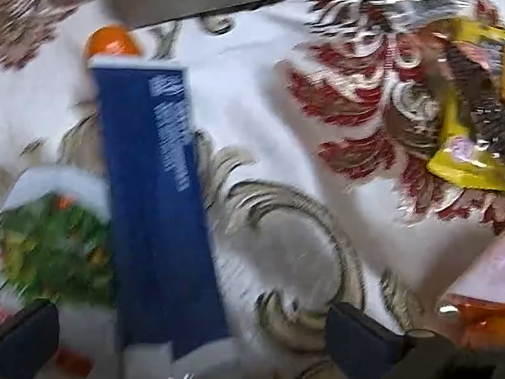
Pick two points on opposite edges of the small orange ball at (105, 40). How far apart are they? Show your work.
Physical size ≈ 2.7 cm
Opposite edges: (86, 42), (134, 39)
Apparent size = √((134 - 86)² + (42 - 39)²) = 48 px
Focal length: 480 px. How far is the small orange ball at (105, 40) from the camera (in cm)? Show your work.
Distance from the camera = focal length × physical size / apparent size = 480 × 2.7 / 48 = 27.0 cm
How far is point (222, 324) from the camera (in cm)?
17.0
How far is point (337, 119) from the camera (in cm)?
21.4
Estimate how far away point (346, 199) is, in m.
0.190
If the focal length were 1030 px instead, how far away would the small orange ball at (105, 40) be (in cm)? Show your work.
Distance from the camera = focal length × physical size / apparent size = 1030 × 2.7 / 48 = 57.9 cm
